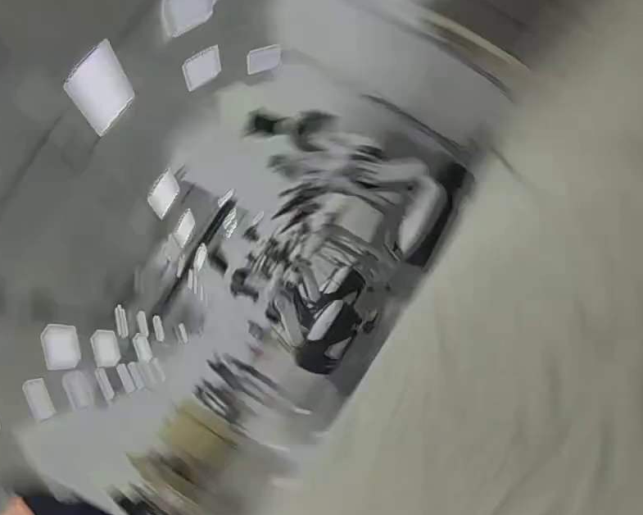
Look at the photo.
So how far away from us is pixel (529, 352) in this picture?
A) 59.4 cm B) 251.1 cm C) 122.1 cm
A
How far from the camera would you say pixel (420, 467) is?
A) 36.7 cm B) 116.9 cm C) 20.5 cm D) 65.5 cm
D
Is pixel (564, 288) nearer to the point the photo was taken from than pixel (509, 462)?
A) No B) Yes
A
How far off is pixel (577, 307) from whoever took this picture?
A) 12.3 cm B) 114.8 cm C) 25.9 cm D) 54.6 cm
D
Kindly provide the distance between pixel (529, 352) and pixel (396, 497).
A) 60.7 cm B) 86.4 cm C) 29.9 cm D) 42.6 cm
C
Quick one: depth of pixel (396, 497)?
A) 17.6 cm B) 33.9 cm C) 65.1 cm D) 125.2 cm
C
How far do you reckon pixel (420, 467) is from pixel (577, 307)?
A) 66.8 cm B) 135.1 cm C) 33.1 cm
C
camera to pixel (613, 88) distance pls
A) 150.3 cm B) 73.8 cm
B
